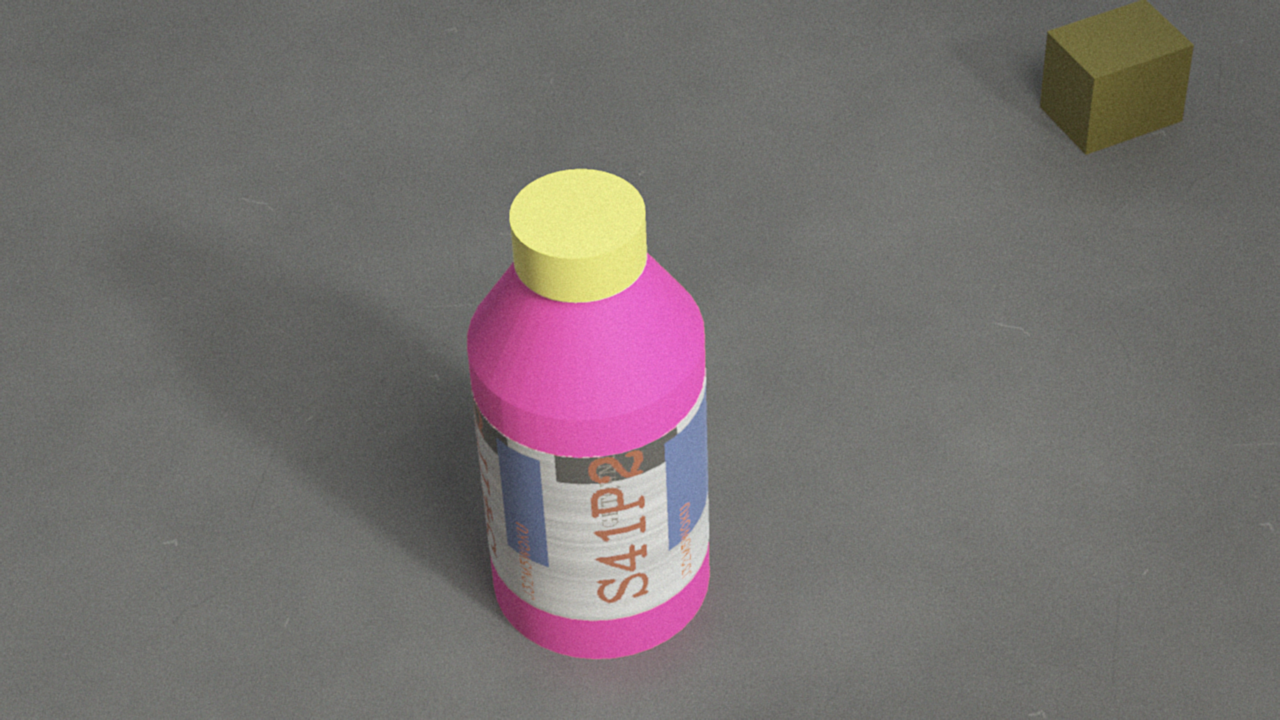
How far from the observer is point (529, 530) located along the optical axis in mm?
592

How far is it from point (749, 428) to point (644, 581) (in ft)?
0.278

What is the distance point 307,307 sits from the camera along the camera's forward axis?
71.4cm

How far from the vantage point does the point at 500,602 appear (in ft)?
2.066

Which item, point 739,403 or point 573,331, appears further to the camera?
point 739,403

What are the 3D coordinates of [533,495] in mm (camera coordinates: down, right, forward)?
(32, -25, 582)

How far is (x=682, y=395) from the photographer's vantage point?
0.570 meters

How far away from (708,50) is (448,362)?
0.518ft

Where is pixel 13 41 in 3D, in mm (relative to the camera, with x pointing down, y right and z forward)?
(-103, -203, 809)

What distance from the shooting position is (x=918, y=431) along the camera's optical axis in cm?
67.1

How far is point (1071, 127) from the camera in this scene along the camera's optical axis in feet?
2.471

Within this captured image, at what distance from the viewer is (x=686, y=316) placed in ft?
1.881

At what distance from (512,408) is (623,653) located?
86 mm

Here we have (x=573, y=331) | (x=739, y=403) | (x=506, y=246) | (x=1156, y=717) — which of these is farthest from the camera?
(x=506, y=246)

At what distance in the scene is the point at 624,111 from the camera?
30.44 inches

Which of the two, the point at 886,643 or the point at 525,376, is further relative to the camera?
the point at 886,643

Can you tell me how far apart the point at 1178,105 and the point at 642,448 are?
0.264 meters
